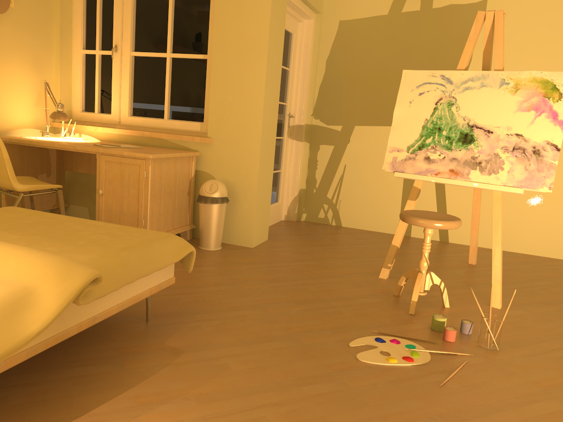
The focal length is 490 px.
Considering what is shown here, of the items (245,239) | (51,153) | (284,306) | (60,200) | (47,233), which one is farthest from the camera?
(51,153)

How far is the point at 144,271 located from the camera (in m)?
2.08

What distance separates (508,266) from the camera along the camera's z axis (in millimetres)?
4036

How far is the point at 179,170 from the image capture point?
373cm

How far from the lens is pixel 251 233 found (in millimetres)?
3900

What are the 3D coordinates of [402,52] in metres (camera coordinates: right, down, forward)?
(1.16, -1.51, 4.65)

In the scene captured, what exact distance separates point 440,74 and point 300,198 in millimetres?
2234

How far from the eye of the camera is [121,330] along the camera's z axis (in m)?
2.25

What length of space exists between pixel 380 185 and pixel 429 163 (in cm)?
167

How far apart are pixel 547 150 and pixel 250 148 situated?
203cm

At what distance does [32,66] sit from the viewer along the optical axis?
4.08 metres

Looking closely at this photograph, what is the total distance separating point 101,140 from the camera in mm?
4255

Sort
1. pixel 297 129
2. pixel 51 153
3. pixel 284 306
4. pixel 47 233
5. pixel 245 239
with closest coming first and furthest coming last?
pixel 47 233, pixel 284 306, pixel 245 239, pixel 51 153, pixel 297 129

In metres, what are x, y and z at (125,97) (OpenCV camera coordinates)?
(-1.36, -0.99, 4.26)

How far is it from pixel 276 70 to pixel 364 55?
131 cm

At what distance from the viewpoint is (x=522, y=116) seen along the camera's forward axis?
296cm

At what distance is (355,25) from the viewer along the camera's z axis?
4.76 meters

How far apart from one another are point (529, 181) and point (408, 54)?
220cm

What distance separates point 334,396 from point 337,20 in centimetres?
395

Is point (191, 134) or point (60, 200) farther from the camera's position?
point (191, 134)

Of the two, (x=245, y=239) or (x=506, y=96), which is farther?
(x=245, y=239)

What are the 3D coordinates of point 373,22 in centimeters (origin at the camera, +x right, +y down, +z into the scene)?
(89, -182, 470)

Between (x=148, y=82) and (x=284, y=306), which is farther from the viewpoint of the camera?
(x=148, y=82)
